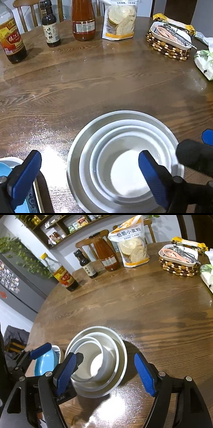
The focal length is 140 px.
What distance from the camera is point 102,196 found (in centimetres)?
12.4

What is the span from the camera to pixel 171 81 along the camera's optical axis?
0.304 m

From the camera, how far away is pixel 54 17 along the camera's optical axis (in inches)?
11.94

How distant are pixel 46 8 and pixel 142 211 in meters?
0.453

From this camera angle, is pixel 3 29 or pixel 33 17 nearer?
pixel 3 29

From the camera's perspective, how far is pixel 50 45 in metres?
0.360

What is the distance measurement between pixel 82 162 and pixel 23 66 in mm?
325

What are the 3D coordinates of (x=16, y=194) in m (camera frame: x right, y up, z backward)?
(-0.052, -0.052, -0.054)

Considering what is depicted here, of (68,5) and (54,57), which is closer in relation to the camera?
(54,57)

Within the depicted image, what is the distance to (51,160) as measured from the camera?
0.187 metres

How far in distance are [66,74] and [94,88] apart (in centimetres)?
7.9

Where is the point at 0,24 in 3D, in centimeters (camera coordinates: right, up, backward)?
(-25.2, 21.3, -21.2)

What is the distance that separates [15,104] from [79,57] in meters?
0.200

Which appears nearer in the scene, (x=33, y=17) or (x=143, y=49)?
(x=143, y=49)

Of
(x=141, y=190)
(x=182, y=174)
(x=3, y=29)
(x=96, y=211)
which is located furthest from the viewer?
(x=3, y=29)

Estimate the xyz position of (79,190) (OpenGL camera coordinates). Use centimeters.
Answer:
(-2.7, -8.8, -12.0)

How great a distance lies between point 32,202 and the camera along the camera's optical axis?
12.4 centimetres

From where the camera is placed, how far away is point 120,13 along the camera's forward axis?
12.66 inches

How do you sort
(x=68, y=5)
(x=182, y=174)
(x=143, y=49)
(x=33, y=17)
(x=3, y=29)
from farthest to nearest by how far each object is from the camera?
1. (x=68, y=5)
2. (x=33, y=17)
3. (x=143, y=49)
4. (x=3, y=29)
5. (x=182, y=174)

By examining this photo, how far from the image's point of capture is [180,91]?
0.945 feet

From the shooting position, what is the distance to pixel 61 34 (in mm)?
420

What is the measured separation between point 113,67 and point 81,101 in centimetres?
12.3

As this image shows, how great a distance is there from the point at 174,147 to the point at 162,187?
0.100 m
